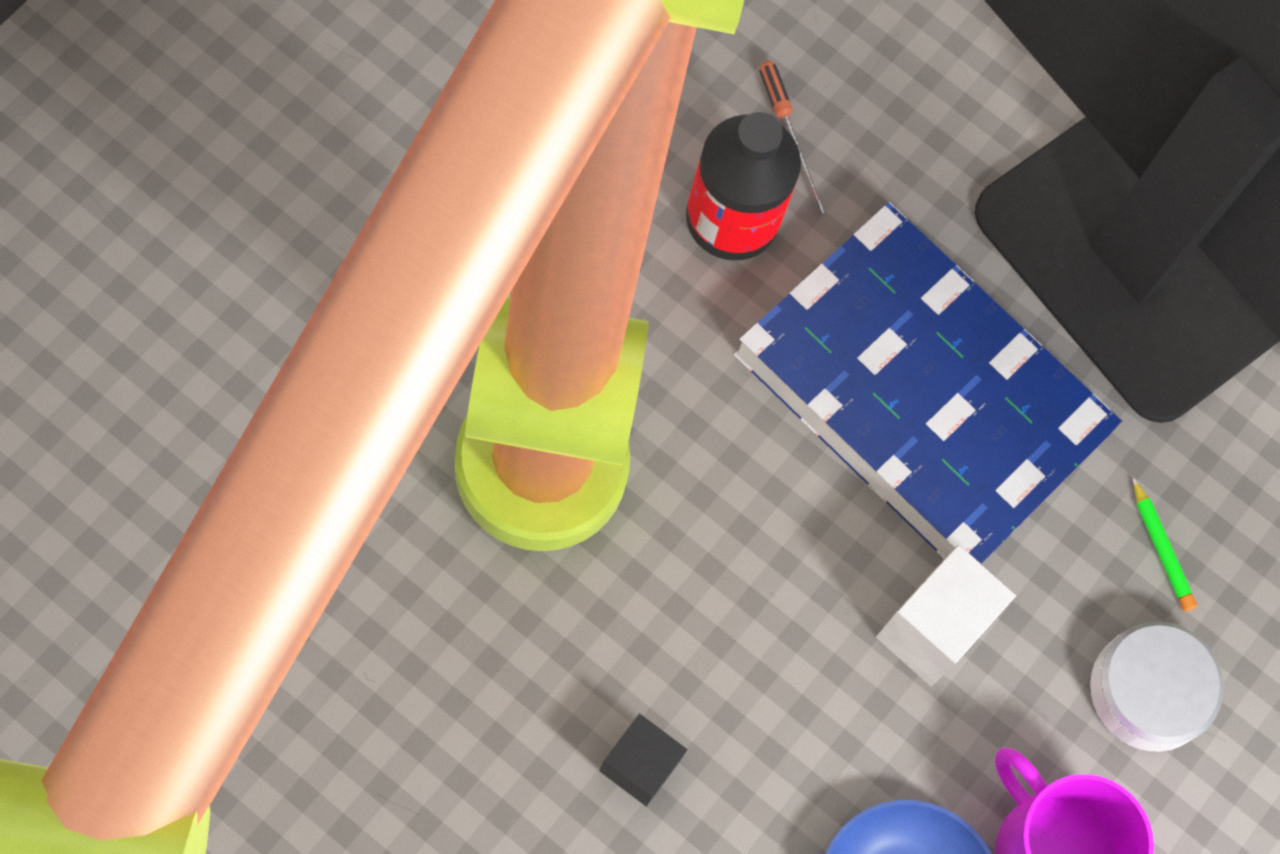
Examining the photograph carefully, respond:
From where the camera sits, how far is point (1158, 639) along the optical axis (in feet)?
5.088

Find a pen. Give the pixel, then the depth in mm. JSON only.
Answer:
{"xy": [1164, 549], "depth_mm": 1598}

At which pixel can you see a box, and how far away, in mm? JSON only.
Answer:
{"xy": [945, 615], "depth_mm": 1500}

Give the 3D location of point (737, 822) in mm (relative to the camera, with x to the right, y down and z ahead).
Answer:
(65, 264, 1519)

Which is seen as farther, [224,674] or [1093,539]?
[1093,539]

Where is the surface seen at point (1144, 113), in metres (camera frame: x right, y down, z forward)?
(0.345, -0.214, 1.554)

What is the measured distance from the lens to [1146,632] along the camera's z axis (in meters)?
1.552

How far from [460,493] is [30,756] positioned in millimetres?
332

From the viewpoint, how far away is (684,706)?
5.054 ft

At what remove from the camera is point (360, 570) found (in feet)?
5.082

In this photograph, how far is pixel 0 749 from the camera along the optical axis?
1.488 m

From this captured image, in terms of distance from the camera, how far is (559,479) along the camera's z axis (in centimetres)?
149.3

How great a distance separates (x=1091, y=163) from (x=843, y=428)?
0.297 m

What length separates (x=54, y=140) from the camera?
1628 millimetres

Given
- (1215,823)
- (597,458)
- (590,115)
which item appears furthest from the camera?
(1215,823)

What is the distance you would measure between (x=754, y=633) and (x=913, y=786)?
0.488 ft

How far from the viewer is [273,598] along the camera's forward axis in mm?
967

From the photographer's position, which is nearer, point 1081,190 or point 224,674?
point 224,674

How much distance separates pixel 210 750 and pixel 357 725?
0.541 meters
